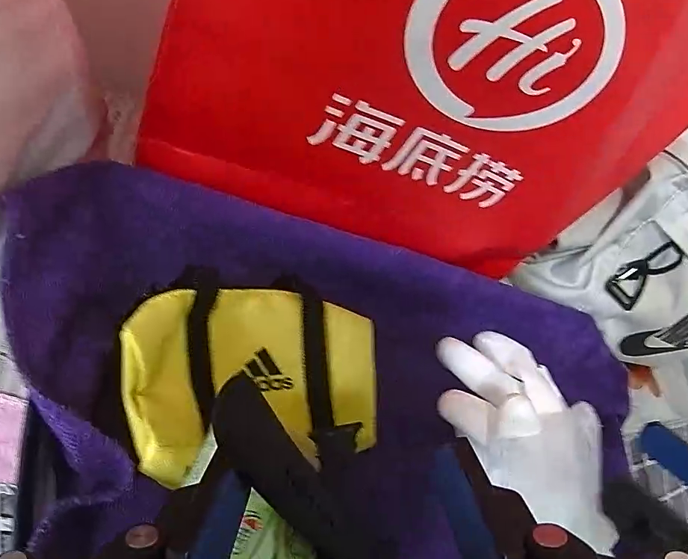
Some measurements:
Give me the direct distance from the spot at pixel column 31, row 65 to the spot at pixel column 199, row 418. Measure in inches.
5.4 in.

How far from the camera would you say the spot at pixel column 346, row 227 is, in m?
0.220 m.

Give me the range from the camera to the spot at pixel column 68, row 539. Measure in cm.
10.3 cm.

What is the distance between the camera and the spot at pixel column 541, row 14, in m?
0.129 m.

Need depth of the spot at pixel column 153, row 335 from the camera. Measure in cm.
14.7 cm.

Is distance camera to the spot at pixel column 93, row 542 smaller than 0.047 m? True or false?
False.

